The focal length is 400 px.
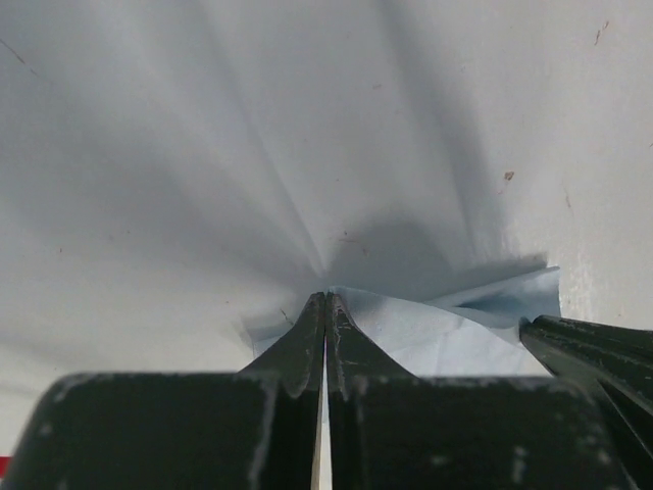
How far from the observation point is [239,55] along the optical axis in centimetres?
11.3

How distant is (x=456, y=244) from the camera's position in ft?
0.535

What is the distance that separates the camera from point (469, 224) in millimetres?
161

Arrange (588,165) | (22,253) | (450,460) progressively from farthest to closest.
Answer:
(588,165) → (22,253) → (450,460)

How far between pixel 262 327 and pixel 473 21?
12.9 cm

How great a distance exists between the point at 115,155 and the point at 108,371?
81mm

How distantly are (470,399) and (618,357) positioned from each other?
0.118 metres

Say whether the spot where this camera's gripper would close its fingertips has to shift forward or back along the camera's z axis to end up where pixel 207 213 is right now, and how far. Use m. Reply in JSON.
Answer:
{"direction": "back", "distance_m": 0.021}

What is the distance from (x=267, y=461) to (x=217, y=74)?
0.352ft

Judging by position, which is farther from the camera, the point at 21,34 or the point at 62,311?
the point at 62,311

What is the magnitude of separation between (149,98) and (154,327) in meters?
0.076

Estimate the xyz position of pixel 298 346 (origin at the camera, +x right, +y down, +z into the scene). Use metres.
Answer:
(-0.007, 0.023, 0.095)

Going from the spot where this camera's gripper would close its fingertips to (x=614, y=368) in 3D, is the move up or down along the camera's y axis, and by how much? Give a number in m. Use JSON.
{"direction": "down", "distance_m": 0.018}

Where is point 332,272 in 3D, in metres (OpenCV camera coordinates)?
(0.001, 0.009, 0.151)

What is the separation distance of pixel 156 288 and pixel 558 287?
17.4cm

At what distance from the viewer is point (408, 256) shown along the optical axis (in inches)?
6.25

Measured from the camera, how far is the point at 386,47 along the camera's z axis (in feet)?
0.405

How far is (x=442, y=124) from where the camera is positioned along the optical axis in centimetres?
13.9

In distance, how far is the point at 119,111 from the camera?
4.33 inches

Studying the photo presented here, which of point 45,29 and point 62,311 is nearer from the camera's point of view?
point 45,29

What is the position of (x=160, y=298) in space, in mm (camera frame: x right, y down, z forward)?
(-58, 17, 136)

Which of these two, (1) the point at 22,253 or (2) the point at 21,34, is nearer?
(2) the point at 21,34

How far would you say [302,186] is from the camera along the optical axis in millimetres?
134

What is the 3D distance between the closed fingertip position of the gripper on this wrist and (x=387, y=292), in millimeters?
29

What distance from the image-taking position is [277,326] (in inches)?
6.08

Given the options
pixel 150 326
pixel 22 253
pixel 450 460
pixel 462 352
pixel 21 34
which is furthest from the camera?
pixel 462 352

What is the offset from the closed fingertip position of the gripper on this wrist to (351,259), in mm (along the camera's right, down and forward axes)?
(10, -13, 2)
